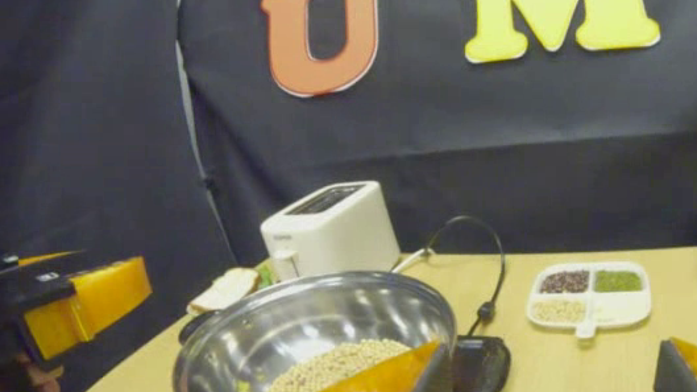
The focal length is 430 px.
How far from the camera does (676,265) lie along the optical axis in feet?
1.529

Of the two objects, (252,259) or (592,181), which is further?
(252,259)

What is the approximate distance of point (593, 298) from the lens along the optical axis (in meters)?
0.458

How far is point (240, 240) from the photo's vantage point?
1128 millimetres

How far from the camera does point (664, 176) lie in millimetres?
582

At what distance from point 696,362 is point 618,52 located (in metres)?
0.697

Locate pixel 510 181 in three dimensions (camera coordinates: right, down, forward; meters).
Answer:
(0.301, -0.031, 0.743)

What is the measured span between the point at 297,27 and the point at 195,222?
556 millimetres

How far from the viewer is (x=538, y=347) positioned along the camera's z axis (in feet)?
1.397

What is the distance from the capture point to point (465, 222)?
80.8cm

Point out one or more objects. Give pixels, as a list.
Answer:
- thin wire bail (472, 255)

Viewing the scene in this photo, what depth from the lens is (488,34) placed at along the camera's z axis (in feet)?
2.297

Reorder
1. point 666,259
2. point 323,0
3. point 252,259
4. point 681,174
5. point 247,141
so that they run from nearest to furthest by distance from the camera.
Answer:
point 666,259
point 681,174
point 323,0
point 247,141
point 252,259

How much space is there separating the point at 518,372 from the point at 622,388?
11.7 centimetres

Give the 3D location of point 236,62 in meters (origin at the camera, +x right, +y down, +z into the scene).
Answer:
(-0.289, -0.328, 0.929)

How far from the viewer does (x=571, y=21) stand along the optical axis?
2.009 feet

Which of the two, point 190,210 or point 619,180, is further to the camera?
point 190,210

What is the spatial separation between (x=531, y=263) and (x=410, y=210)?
306 millimetres
